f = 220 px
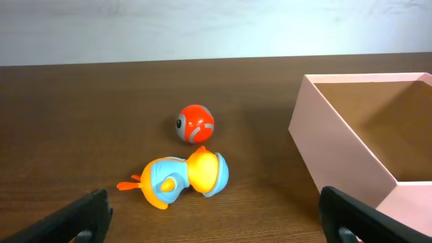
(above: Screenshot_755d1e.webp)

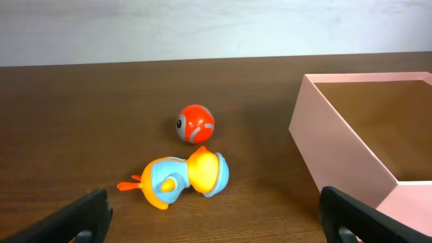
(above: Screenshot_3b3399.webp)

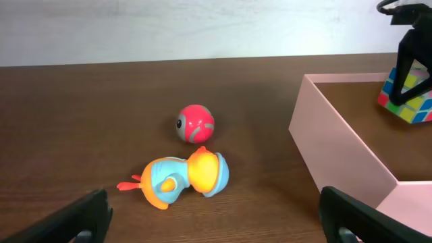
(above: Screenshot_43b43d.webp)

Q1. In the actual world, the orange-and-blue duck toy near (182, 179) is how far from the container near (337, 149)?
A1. 0.173 metres.

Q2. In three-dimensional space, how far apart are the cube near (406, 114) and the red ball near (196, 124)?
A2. 0.285 metres.

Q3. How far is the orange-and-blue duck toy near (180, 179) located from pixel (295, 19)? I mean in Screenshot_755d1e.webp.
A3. 0.539 metres.

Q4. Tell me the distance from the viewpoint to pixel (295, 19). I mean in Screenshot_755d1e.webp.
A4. 0.580 metres.

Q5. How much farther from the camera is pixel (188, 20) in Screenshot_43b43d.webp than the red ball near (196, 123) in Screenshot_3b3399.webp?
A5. 0.245 metres.

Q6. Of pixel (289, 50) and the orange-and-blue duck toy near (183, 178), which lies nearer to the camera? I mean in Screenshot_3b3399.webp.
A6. The orange-and-blue duck toy near (183, 178).

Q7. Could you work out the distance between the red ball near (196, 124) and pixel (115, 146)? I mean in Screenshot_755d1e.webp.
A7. 0.136 metres.

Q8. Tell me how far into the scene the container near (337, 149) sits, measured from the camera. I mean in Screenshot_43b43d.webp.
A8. 0.238 metres.

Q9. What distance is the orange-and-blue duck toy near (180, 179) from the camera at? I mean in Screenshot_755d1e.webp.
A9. 0.240 metres.

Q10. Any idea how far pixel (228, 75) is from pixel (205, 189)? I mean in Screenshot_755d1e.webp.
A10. 0.339 metres.

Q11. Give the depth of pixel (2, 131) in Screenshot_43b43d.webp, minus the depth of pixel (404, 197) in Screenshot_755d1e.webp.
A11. 0.187 metres.

